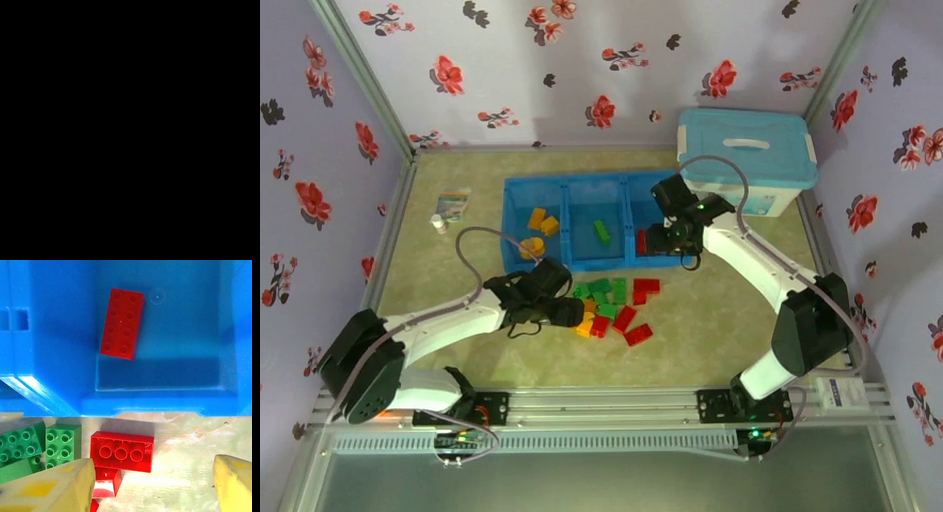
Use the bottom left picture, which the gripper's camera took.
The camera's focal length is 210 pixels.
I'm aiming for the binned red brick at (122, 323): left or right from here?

Left, no doubt.

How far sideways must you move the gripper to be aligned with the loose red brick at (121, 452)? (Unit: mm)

Something like 31 millimeters to the left.

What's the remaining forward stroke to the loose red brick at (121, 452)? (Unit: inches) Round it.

About 4 inches, forward only.

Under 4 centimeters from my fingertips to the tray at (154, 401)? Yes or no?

no

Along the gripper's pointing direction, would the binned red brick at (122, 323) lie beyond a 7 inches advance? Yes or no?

no

